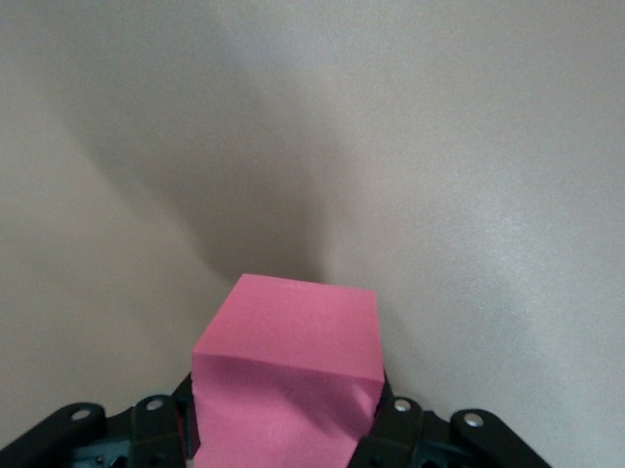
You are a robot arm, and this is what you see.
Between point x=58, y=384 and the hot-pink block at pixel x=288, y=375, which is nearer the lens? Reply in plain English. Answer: Looking at the hot-pink block at pixel x=288, y=375 and point x=58, y=384, the camera sits closer to the hot-pink block at pixel x=288, y=375.
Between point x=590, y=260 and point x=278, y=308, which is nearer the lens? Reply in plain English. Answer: Looking at point x=278, y=308 and point x=590, y=260, the camera sits closer to point x=278, y=308.
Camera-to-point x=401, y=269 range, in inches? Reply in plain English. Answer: From the viewpoint of this photo, point x=401, y=269 is 9.0 inches away.
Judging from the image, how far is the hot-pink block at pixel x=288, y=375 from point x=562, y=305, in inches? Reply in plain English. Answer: The straight-line distance between the hot-pink block at pixel x=288, y=375 and point x=562, y=305 is 7.5 inches.
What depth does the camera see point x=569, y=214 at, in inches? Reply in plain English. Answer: Seen from the camera, point x=569, y=214 lies at a depth of 8.1 inches.
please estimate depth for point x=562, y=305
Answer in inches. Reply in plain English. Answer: Measured from the camera, point x=562, y=305 is 8.8 inches away.
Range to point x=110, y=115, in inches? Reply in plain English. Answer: Point x=110, y=115 appears at a camera distance of 8.4 inches.
